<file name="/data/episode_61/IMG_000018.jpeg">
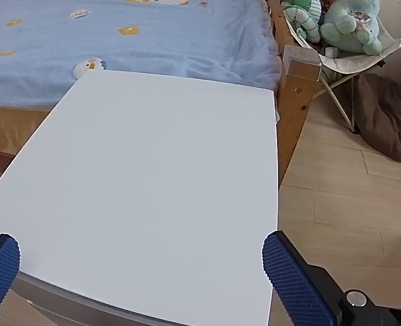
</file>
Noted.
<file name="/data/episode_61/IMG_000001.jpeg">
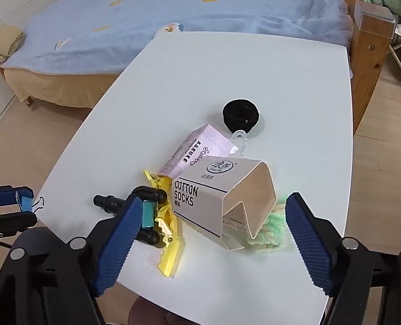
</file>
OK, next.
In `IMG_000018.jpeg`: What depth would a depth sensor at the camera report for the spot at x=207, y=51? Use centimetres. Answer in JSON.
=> {"answer_cm": 73.0}
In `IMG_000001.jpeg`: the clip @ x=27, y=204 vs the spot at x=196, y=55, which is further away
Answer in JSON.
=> {"answer": "spot at x=196, y=55"}
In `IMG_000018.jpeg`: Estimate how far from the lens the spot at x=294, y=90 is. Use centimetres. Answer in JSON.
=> {"answer_cm": 50.6}
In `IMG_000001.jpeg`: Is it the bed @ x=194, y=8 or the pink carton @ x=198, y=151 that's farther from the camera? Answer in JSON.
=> {"answer": "bed"}
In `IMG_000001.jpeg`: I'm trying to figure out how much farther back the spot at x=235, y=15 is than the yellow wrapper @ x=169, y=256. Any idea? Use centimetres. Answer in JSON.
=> {"answer_cm": 26.9}
